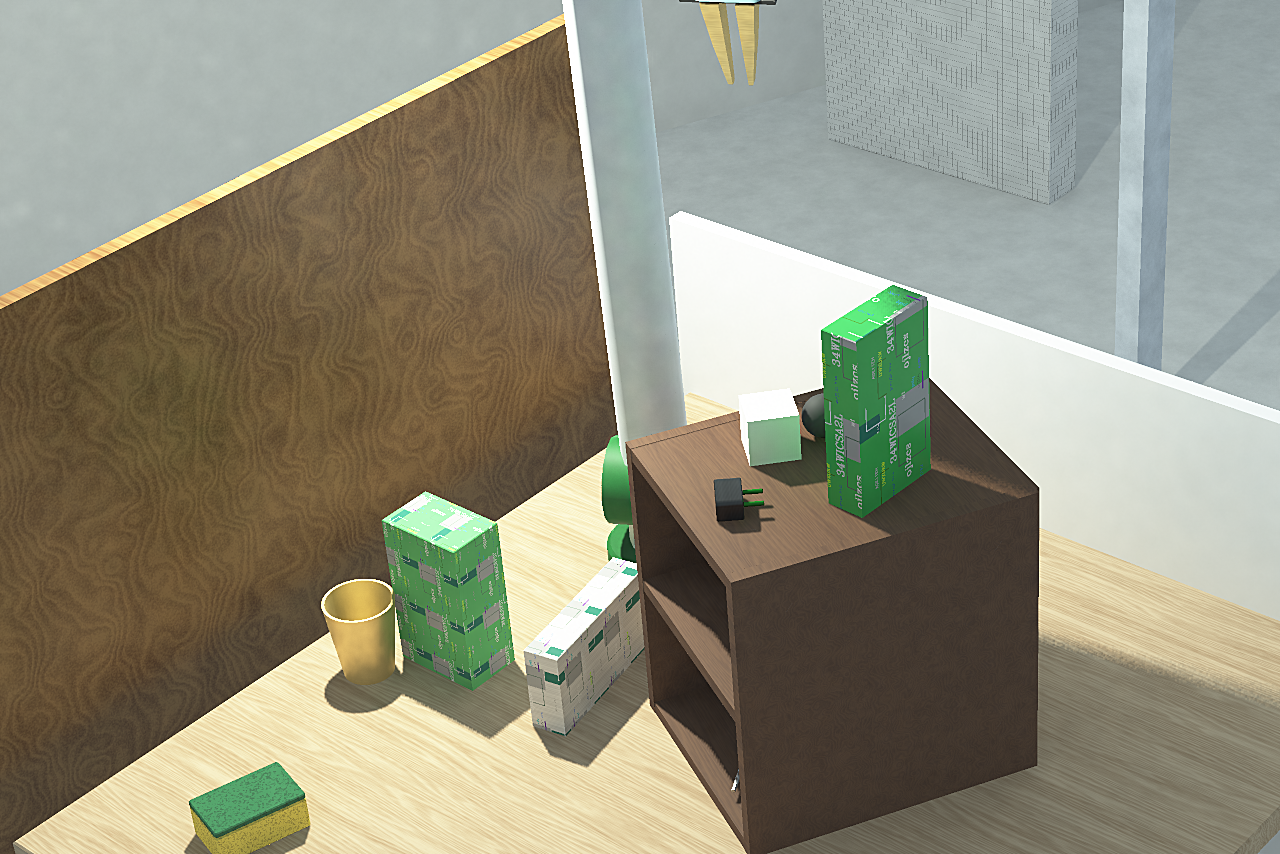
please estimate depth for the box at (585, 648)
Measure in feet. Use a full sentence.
Along the camera's viewing axis, the box at (585, 648) is 8.0 feet out.
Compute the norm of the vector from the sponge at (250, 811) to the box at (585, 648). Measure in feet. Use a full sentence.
The sponge at (250, 811) and the box at (585, 648) sit about 1.2 feet from each other.
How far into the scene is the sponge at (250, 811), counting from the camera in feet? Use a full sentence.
The sponge at (250, 811) has a depth from the camera of 7.6 feet.
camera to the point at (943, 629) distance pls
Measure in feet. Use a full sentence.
From where the picture was taken, the point at (943, 629) is about 7.3 feet away.
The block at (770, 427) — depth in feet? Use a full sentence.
In this image, the depth of the block at (770, 427) is roughly 7.3 feet.
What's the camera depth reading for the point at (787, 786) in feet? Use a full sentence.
The z-distance from the camera to the point at (787, 786) is 7.4 feet.
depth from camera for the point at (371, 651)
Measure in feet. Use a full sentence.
In this image, the depth of the point at (371, 651) is roughly 8.2 feet.
